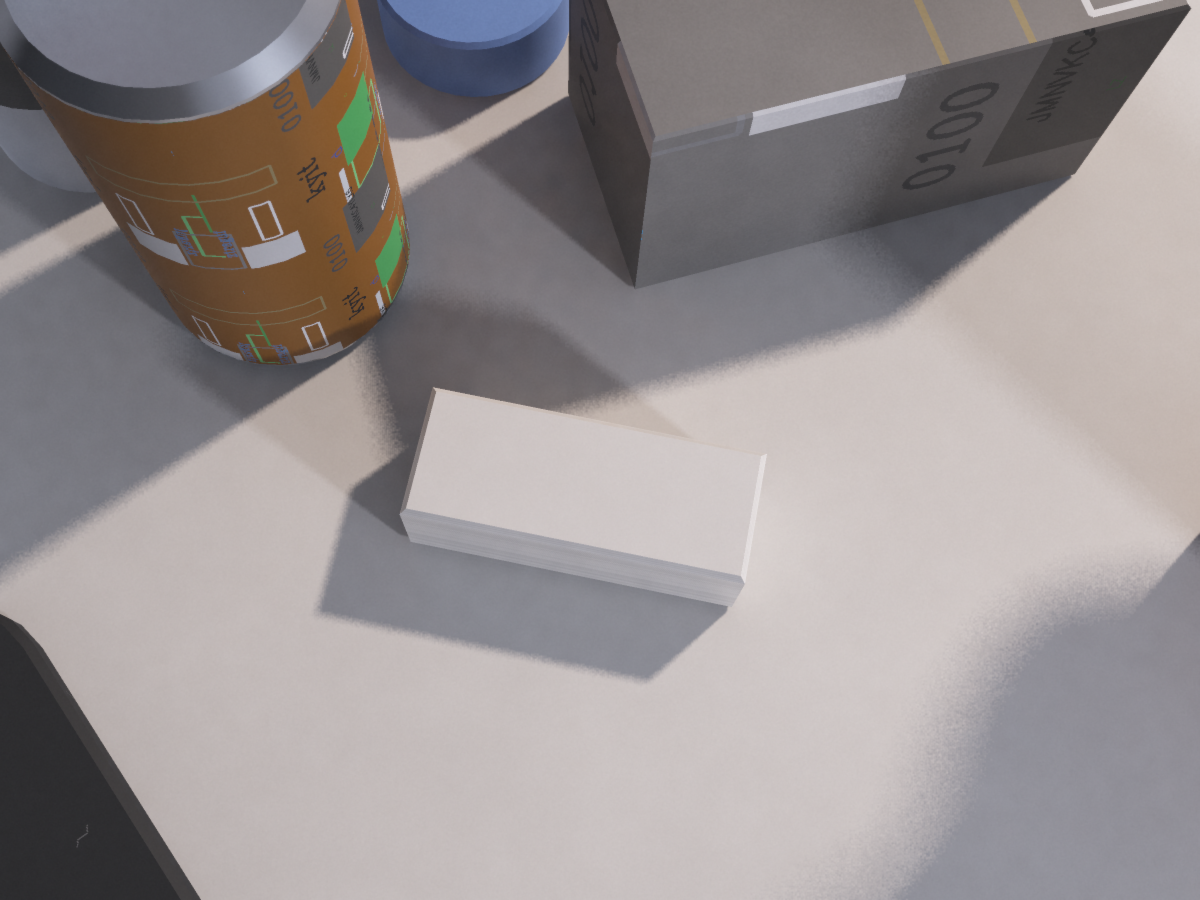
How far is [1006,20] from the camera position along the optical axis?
30.1 cm

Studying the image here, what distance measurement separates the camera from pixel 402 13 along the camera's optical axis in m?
0.357

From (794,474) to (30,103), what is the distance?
210mm

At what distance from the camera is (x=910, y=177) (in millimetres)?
344

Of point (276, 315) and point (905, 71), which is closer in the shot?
point (905, 71)

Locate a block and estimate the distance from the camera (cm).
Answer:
[584, 497], 31.1 cm

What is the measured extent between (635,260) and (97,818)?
186 millimetres

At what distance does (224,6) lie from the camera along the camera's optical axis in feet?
0.790

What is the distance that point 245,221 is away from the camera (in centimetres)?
27.4

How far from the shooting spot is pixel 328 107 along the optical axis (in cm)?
26.1

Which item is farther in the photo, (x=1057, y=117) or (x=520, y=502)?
(x=1057, y=117)

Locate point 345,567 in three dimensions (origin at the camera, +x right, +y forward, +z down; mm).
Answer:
(-64, 332, 29)

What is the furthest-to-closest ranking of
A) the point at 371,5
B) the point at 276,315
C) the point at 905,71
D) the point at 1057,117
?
the point at 371,5, the point at 1057,117, the point at 276,315, the point at 905,71

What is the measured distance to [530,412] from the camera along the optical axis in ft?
1.043

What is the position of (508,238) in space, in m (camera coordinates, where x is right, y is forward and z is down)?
(-0.025, 0.363, -0.058)

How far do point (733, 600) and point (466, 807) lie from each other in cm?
8.0

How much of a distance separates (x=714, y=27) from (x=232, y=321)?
132mm

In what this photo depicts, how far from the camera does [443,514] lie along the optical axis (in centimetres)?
30.9
